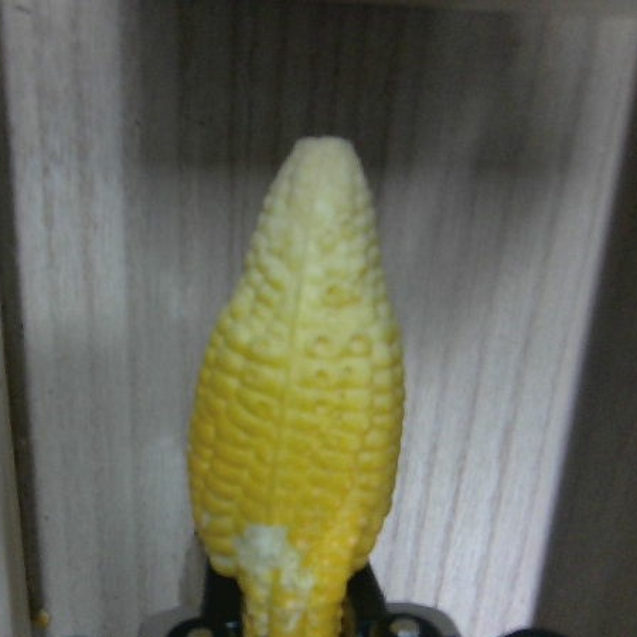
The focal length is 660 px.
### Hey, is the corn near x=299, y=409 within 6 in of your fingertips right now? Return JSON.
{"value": true}

